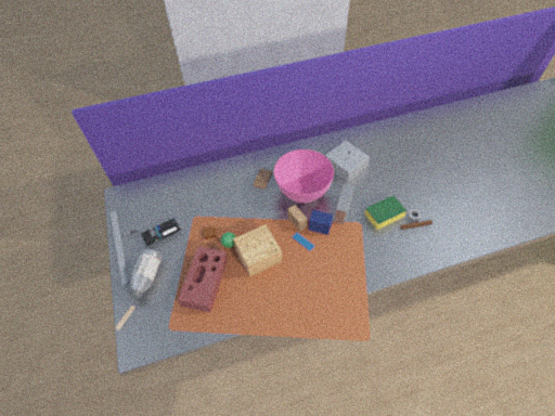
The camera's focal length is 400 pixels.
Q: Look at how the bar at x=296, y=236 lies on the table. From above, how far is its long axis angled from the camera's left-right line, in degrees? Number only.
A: 43
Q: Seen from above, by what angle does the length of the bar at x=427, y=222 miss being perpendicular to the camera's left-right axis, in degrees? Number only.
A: 81
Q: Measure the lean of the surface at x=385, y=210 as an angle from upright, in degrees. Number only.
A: 90
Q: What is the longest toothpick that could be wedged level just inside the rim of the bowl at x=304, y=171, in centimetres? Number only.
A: 17
